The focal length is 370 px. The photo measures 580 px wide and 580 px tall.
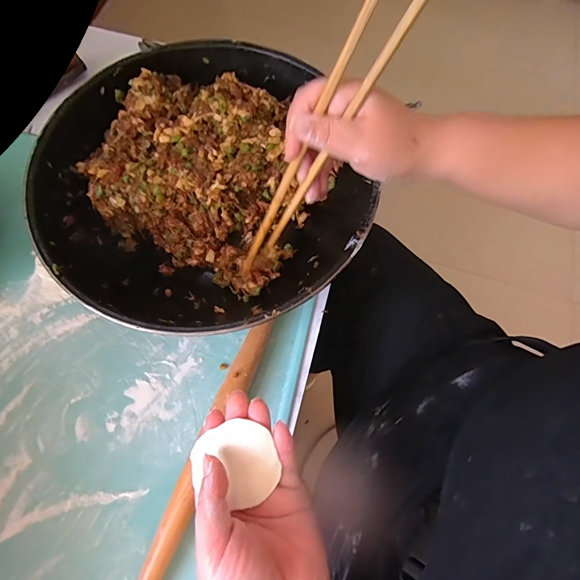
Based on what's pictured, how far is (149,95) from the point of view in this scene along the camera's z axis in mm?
376

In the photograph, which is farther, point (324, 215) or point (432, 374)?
point (324, 215)

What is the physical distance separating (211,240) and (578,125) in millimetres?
326

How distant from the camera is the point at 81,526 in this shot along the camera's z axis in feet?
1.036

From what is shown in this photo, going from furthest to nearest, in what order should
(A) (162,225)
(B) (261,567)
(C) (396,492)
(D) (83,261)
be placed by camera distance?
(A) (162,225)
(D) (83,261)
(C) (396,492)
(B) (261,567)

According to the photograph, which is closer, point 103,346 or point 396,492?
point 396,492

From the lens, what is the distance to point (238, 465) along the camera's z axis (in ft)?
0.812

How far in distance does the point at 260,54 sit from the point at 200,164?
0.463 ft

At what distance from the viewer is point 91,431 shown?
1.122ft

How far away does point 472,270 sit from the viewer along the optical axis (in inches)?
39.37

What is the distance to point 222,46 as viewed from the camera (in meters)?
0.389

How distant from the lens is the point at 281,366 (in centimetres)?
36.8

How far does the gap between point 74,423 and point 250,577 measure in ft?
0.762

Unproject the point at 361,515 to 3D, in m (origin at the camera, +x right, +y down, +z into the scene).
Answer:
(0.054, 0.171, 0.280)

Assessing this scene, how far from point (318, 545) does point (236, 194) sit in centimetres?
30.2

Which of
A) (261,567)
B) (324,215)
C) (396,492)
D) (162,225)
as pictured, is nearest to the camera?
(261,567)

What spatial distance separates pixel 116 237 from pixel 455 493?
36.7 cm

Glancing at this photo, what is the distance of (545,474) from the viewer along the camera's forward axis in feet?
0.522

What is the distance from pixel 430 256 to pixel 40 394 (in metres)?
0.927

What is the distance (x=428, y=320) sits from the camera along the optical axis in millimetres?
426

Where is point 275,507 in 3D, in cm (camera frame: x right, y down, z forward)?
(-1.0, 14.3, 24.3)

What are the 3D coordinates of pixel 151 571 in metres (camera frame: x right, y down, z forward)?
(-0.108, 0.220, 0.288)

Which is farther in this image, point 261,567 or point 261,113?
point 261,113
